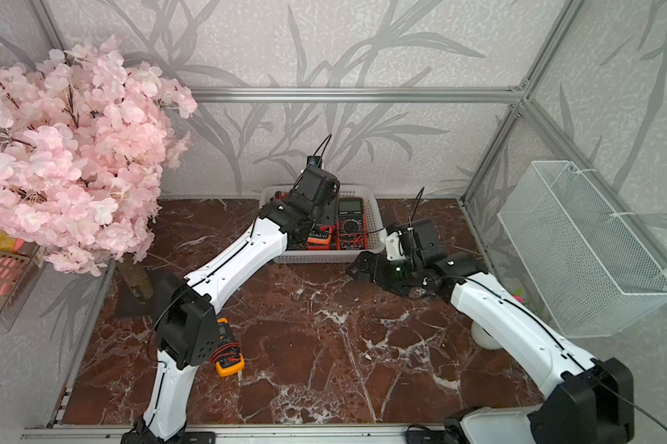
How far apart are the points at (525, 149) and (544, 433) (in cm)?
80.5
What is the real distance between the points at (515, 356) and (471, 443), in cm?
25.4
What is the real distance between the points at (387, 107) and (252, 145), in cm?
41.6
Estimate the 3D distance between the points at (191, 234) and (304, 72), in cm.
59.2
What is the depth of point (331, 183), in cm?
66.7
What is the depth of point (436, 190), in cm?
127.0
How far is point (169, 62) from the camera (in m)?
0.915
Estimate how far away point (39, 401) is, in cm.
83.2
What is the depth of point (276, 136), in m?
1.091
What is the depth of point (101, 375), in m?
0.860
